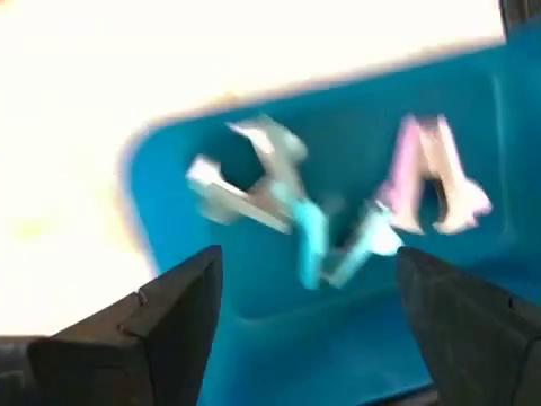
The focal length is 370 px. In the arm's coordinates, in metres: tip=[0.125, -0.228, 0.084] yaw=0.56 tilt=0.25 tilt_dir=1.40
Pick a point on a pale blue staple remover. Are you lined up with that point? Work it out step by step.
Pale blue staple remover: at (308, 230)
Where the gripper would land: (275, 222)
Offset right in the picture ≈ 0.012 m
Offset up in the picture ≈ -0.002 m
Picture right, in the arm's axes = (cos(yaw), sin(yaw)) = (cos(0.56), sin(0.56)) = (0.847, 0.531)
Picture up, in the arm's axes = (-sin(yaw), cos(yaw)) = (-0.531, 0.847)
Move = offset right × picture right + offset up × picture up = 0.012 × (0.847, 0.531) + (-0.002) × (-0.531, 0.847) = (0.011, 0.005) m
New position = tip + move = (0.125, -0.228) + (0.011, 0.005) = (0.136, -0.223) m
Distance to move = √(0.011² + 0.005²) = 0.012 m
Lined up (within 0.02 m)? 0.012 < 0.02, so yes
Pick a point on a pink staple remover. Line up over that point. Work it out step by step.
Pink staple remover: at (427, 179)
Where the gripper would land: (275, 222)
Offset right in the picture ≈ 0.079 m
Offset up in the picture ≈ 0.019 m
Picture right, in the arm's axes = (cos(yaw), sin(yaw)) = (cos(0.56), sin(0.56)) = (0.847, 0.531)
Picture up, in the arm's axes = (-sin(yaw), cos(yaw)) = (-0.531, 0.847)
Move = offset right × picture right + offset up × picture up = 0.079 × (0.847, 0.531) + 0.019 × (-0.531, 0.847) = (0.057, 0.058) m
New position = tip + move = (0.125, -0.228) + (0.057, 0.058) = (0.182, -0.170) m
Distance to move = √(0.057² + 0.058²) = 0.081 m
Lined up before moving (within 0.02 m)? 0.081 ≥ 0.02, so no
